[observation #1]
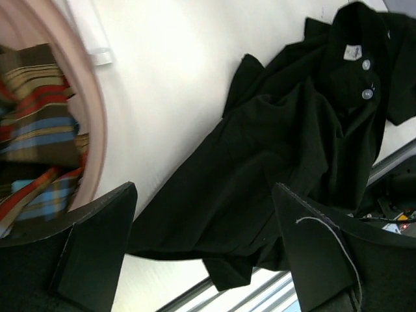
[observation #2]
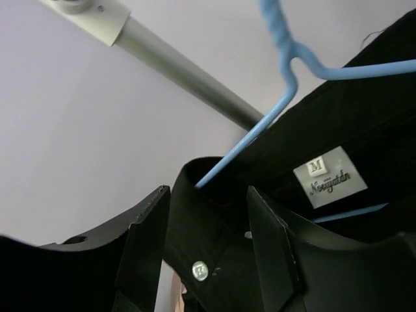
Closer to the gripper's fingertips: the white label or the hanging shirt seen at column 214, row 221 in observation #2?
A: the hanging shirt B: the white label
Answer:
A
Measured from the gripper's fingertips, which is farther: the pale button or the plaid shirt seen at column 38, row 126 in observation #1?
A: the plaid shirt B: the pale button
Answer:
B
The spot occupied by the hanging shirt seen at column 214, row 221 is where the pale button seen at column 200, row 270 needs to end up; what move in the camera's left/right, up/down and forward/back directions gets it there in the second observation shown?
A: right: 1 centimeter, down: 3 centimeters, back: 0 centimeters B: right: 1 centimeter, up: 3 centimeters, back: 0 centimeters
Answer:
B
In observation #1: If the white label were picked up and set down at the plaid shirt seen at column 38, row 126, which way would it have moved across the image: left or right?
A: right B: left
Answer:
B
